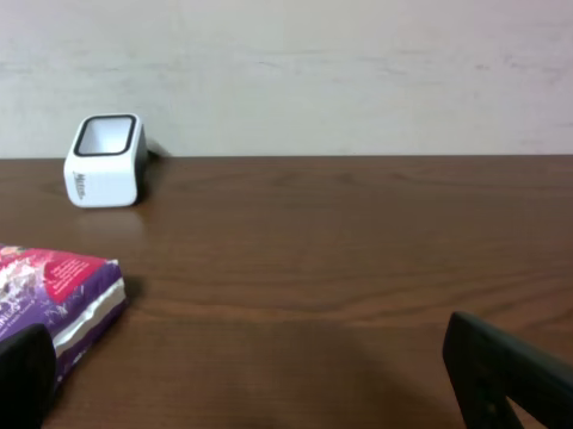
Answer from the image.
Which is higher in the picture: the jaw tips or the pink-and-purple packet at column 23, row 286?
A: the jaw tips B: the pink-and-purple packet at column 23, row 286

B

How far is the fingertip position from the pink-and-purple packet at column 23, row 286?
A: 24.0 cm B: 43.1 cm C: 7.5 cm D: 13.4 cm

A

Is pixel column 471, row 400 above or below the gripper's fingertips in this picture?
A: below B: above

A

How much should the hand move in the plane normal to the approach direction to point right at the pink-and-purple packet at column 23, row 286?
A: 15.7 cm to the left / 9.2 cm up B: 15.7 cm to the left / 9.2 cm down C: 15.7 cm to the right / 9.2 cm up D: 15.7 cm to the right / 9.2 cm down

B

